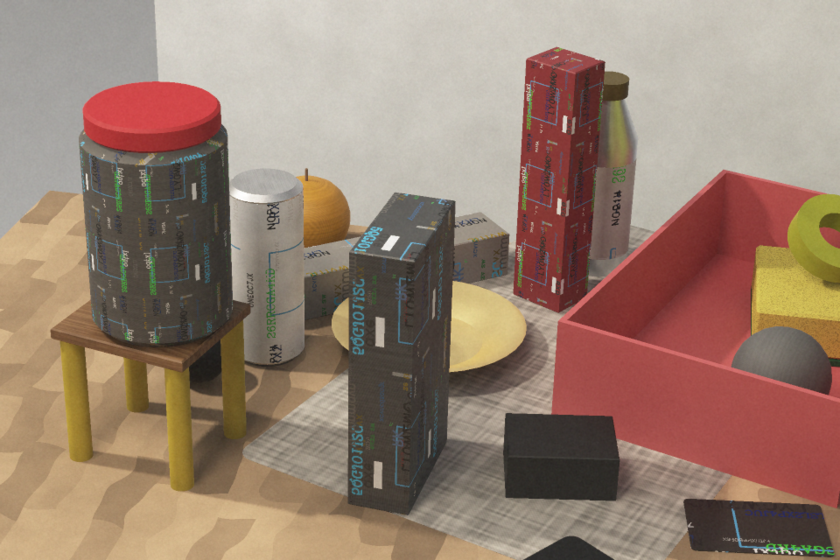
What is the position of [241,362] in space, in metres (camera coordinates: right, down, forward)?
(-0.116, 0.054, 1.085)

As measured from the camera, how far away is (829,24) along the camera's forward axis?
5.104 ft

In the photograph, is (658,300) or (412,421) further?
(658,300)

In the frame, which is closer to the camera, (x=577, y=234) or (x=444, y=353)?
(x=444, y=353)

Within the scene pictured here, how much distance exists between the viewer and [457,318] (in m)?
1.255

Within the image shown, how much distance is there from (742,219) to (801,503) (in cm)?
34.3

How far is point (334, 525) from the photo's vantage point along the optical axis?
40.37 inches

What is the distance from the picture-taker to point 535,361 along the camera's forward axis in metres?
1.209

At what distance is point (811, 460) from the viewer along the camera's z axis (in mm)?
1050

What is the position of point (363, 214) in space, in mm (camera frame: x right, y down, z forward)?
(-59, -68, 1746)

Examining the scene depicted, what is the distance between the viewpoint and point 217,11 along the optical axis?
5.507 feet

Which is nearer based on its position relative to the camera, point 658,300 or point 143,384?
point 143,384

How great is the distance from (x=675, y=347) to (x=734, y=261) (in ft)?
0.523

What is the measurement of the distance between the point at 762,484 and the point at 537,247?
27.9 centimetres

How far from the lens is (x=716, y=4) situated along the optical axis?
156.9 centimetres

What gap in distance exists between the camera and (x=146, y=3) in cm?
427.4

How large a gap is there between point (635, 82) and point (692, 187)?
122 mm
